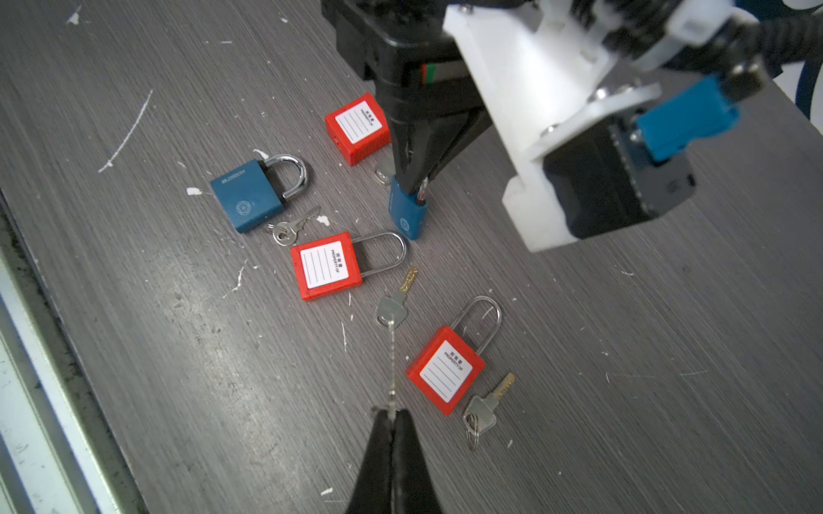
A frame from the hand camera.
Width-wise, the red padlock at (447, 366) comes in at 4.1 cm.
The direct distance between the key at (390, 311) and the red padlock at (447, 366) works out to 5.7 cm.
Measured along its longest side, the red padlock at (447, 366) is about 9.2 cm.
